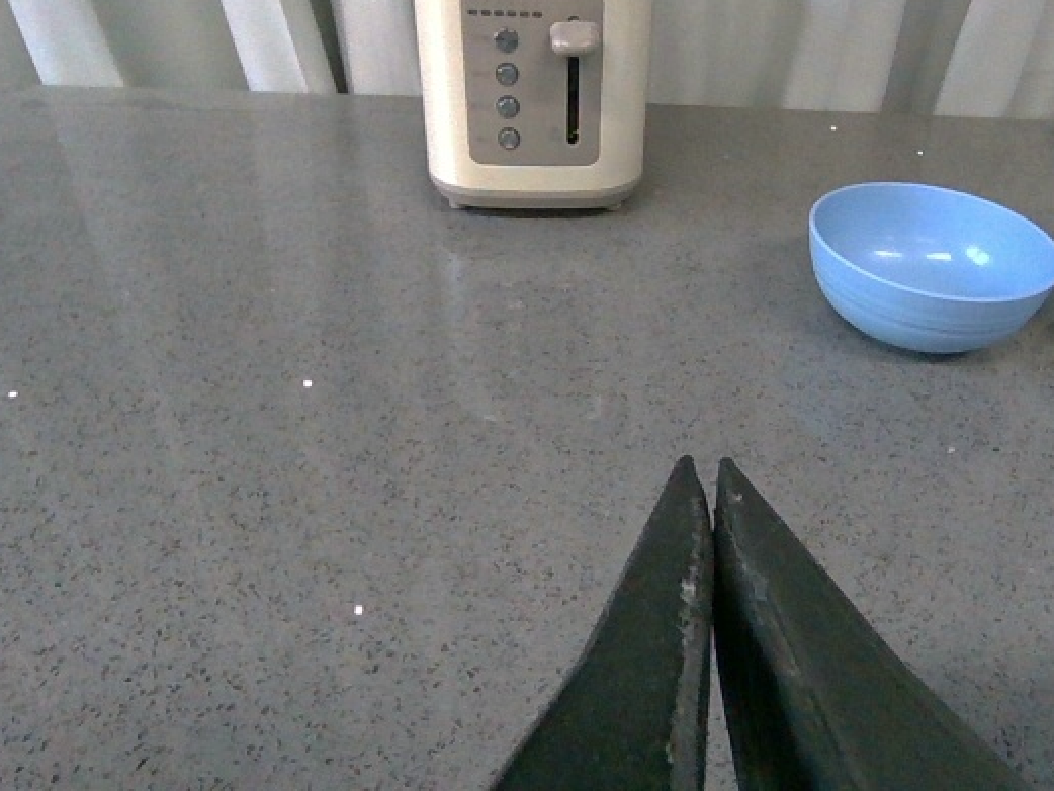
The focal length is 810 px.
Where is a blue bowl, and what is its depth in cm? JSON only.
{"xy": [935, 270], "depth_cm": 48.5}
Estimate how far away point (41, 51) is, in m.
0.740
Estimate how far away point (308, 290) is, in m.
0.477
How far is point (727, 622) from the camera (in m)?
0.083
